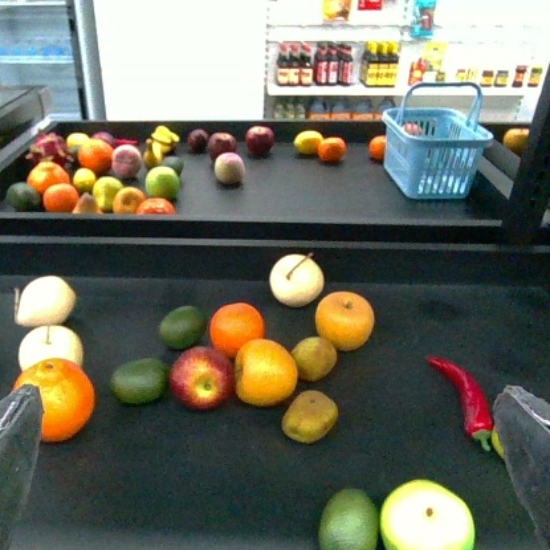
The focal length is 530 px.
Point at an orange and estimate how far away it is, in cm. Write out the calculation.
Pixel: (66, 390)
Edges: (39, 361), (77, 431)
Apparent size = sqrt((77 - 39)^2 + (431 - 361)^2) = 80 px
Actual size ≈ 9.5 cm
Depth = focal length * actual size / apparent size = 530 * 9.5 / 80 = 62.9 cm
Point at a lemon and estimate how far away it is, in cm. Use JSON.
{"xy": [308, 141], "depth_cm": 170.8}
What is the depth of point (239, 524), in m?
0.56
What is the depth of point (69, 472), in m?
0.61
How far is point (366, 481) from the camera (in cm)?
60.0
